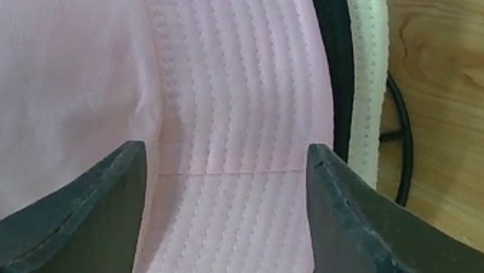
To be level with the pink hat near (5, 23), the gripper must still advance 32 mm.
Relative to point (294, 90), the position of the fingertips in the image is lower.
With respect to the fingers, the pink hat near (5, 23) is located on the left.
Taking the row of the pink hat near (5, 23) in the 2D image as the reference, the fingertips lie below it.
